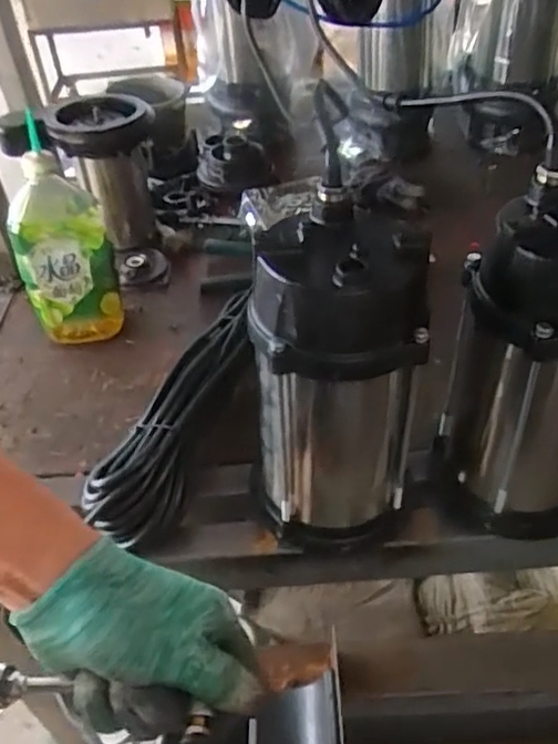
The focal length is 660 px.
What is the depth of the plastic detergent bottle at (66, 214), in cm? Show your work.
Endpoints: (26, 108), (98, 342)
Physical size: about 27.2 cm
Apparent size = sqrt((98 - 26)^2 + (342 - 108)^2) = 245 px
Distance = focal length * physical size / apparent size = 660 * 27.2 / 245 = 73.3 cm
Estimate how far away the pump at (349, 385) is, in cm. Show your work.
Endpoints: (340, 187), (338, 540)
Physical size: about 26.5 cm
Apparent size = sqrt((340 - 338)^2 + (540 - 187)^2) = 353 px
Distance = focal length * physical size / apparent size = 660 * 26.5 / 353 = 49.5 cm
